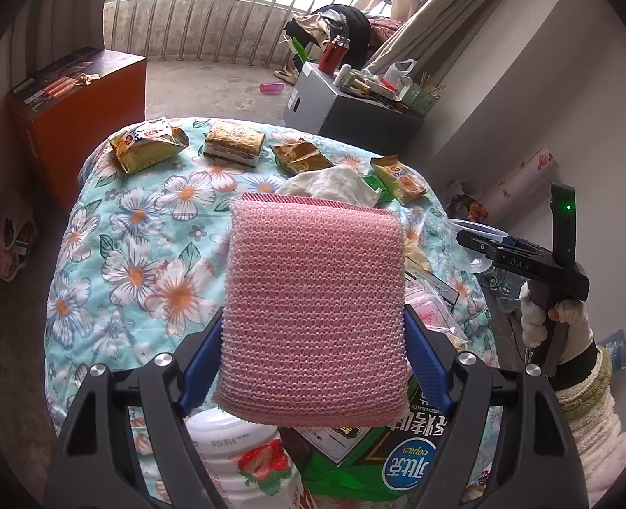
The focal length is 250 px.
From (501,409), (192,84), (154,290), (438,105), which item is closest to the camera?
(154,290)

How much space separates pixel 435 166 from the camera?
1279mm

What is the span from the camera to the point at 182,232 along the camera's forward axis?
0.224 meters

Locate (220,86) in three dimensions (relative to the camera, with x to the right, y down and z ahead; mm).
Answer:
(-597, -1064, 1280)

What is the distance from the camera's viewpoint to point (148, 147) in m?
0.234

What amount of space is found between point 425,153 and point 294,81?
3.699 ft

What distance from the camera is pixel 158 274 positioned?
197 millimetres

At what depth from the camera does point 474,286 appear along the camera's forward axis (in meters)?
0.368

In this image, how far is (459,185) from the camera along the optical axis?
140.8cm

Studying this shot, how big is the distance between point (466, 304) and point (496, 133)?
142.0 cm

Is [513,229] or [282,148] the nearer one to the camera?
[282,148]

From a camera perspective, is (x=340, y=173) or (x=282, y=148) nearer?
(x=340, y=173)

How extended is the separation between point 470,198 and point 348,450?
154.7cm

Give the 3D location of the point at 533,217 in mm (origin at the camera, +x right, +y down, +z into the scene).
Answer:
(1420, -222, 1153)

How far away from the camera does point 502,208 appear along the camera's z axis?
121.2cm

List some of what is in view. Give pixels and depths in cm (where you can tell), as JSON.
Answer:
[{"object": "strawberry-print bottle", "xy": [241, 464]}, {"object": "green carton", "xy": [381, 456], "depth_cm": 15.9}]

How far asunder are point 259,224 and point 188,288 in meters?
0.143

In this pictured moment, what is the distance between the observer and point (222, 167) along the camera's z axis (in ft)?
0.932
